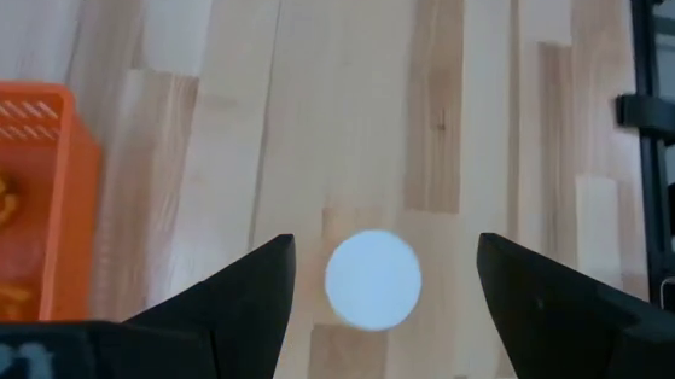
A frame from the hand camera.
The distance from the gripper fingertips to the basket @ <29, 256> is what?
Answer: The fingertips are 22.2 centimetres from the basket @ <29, 256>.
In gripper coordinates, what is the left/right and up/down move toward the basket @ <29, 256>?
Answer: To center the basket @ <29, 256> on the tool axis, the gripper moves 19.3 centimetres left and 5.7 centimetres down.
